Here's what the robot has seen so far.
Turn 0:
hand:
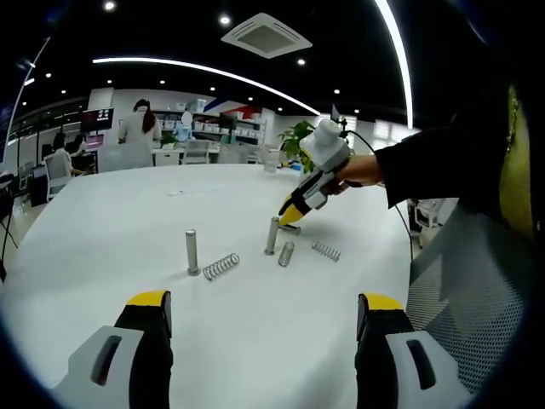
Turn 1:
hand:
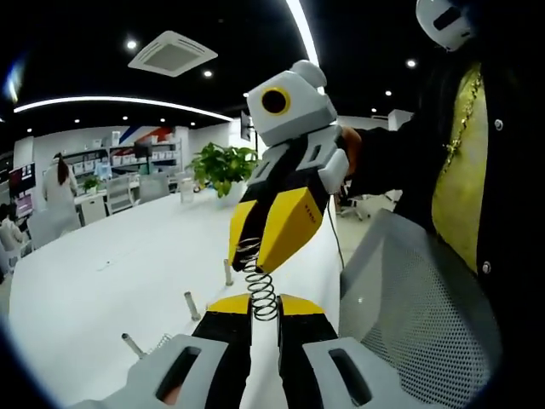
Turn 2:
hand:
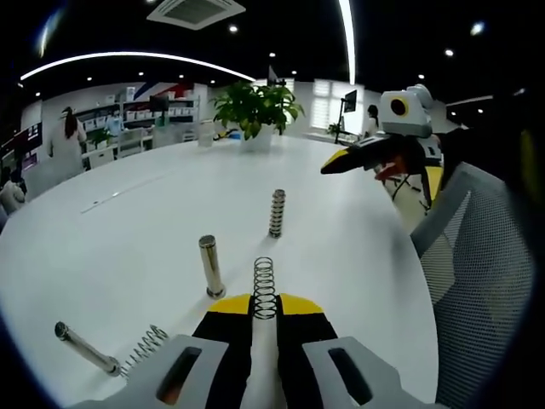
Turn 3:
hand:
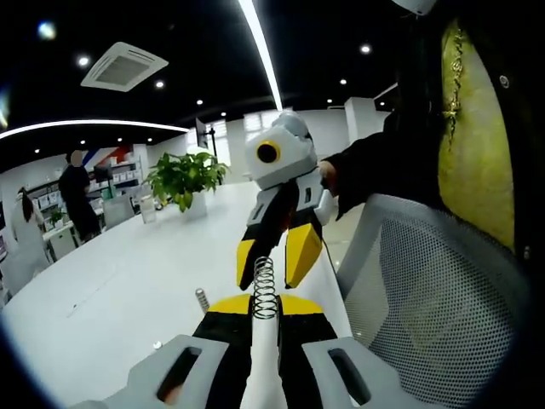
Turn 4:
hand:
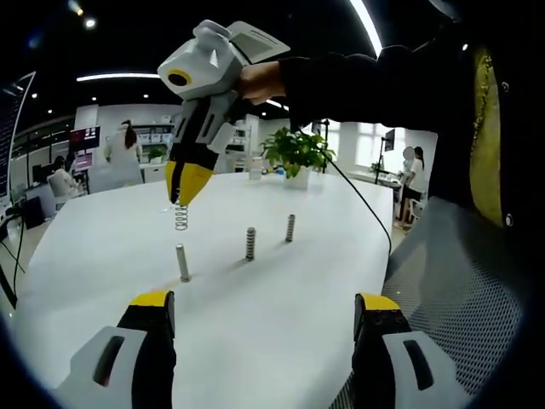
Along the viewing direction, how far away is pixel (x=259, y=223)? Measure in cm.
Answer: Seen from the camera, pixel (x=259, y=223) lies at a depth of 46.7 centimetres.
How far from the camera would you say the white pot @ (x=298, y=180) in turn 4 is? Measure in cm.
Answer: From the lens, the white pot @ (x=298, y=180) in turn 4 is about 94.2 centimetres away.
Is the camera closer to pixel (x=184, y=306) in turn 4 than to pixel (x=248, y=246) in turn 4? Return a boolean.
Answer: True
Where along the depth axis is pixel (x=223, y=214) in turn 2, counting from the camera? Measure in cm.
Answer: The depth of pixel (x=223, y=214) in turn 2 is 26.3 centimetres.
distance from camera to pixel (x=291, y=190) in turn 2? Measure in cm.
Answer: The camera is separated from pixel (x=291, y=190) in turn 2 by 36.3 centimetres.
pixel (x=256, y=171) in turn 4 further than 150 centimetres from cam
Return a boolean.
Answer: False
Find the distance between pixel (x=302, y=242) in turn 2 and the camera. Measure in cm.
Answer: The camera sees pixel (x=302, y=242) in turn 2 at a depth of 21.5 centimetres.
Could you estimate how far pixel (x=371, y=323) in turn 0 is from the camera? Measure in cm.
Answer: Looking through the camera, pixel (x=371, y=323) in turn 0 is about 6.6 centimetres away.
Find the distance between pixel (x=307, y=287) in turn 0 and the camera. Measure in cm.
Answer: Pixel (x=307, y=287) in turn 0 lies at roughly 20.9 centimetres from the camera.
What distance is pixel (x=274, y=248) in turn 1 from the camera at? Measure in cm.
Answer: Pixel (x=274, y=248) in turn 1 has a depth from the camera of 8.6 centimetres.
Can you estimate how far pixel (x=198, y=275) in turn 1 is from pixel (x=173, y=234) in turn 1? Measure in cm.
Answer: The estimated distance from pixel (x=198, y=275) in turn 1 to pixel (x=173, y=234) in turn 1 is 28.1 centimetres.
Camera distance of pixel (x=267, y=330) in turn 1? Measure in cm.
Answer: The picture puts pixel (x=267, y=330) in turn 1 at a depth of 23.0 centimetres.
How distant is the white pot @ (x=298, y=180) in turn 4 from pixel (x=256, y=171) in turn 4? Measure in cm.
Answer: Measured point to point, pixel (x=256, y=171) in turn 4 and the white pot @ (x=298, y=180) in turn 4 are 30.2 centimetres apart.
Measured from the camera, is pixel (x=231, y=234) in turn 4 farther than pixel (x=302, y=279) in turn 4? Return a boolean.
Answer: True
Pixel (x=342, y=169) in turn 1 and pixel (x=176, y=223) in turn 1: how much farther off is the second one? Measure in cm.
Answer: How much farther pixel (x=176, y=223) in turn 1 is than pixel (x=342, y=169) in turn 1 from the camera: 55.5 centimetres.
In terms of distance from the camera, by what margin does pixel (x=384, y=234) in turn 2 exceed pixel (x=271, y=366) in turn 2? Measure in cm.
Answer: The front-to-back separation from pixel (x=271, y=366) in turn 2 back to pixel (x=384, y=234) in turn 2 is 15.1 centimetres.
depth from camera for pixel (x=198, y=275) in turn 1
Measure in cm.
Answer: Seen from the camera, pixel (x=198, y=275) in turn 1 lies at a depth of 35.9 centimetres.
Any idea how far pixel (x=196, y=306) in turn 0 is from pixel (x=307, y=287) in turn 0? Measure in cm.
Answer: The distance of pixel (x=196, y=306) in turn 0 from pixel (x=307, y=287) in turn 0 is about 13.4 centimetres.
